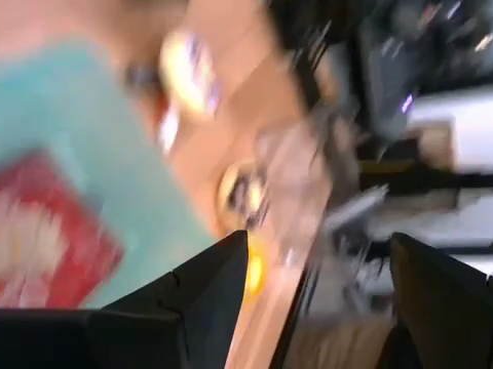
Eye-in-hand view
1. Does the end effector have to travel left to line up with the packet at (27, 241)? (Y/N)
Y
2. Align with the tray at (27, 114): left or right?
To center on the tray at (27, 114), the arm must translate left.
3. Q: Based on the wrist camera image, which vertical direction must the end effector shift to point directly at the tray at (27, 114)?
In the wrist camera image, pointing straight at the tray at (27, 114) requires the gripper to move up.
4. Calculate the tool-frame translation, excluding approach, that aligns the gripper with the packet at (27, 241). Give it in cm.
To center the packet at (27, 241) on the tool axis, the gripper moves 18.1cm to the left and 5.2cm down.
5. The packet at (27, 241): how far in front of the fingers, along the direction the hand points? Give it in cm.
Along where the gripper points, the separation between its tips and the packet at (27, 241) is 9.4cm.
